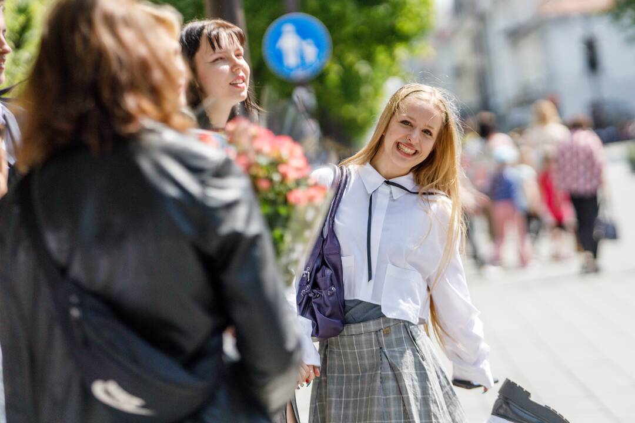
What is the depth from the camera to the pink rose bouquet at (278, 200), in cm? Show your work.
Edges: (230, 122), (293, 276)
True size parallel to the image plane ≈ 38.5 cm
Size in the image = √((293 − 230)² + (276 − 122)²) = 166 px
Focal length ≈ 1520 px
Depth = focal length × true size / size in the image = 1520 × 38.5 / 166 = 352.5 cm
